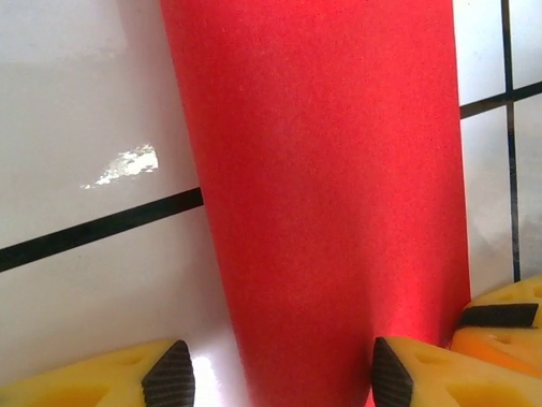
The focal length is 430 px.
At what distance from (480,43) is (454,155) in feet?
0.12

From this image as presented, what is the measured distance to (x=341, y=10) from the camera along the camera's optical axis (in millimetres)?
81

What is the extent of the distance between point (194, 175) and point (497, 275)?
0.378 ft

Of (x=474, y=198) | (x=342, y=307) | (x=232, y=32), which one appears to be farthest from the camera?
(x=474, y=198)

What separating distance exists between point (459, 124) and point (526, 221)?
0.188 feet

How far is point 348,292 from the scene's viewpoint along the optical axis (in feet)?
0.30

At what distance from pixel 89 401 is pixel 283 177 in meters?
0.05

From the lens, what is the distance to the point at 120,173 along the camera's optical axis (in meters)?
0.08

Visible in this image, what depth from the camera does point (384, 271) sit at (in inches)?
3.98

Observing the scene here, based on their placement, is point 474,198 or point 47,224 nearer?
point 47,224

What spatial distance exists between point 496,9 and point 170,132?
4.18 inches

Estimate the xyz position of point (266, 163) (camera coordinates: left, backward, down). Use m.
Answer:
(0.001, -0.079, -0.007)

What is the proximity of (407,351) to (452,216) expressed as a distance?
57 millimetres

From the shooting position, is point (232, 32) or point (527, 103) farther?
point (527, 103)

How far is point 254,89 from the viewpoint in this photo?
7.3cm

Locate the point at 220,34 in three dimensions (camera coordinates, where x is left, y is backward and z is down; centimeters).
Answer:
(0.8, -6.9, -2.7)

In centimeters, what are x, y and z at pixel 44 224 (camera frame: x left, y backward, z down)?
(4.0, -7.5, 0.4)

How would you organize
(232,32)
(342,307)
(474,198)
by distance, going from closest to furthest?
(232,32) < (342,307) < (474,198)

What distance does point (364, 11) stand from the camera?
0.278ft

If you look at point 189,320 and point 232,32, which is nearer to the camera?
point 232,32

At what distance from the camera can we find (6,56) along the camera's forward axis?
69 millimetres

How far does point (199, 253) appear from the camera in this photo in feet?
0.30

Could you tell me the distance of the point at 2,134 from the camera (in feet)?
0.23
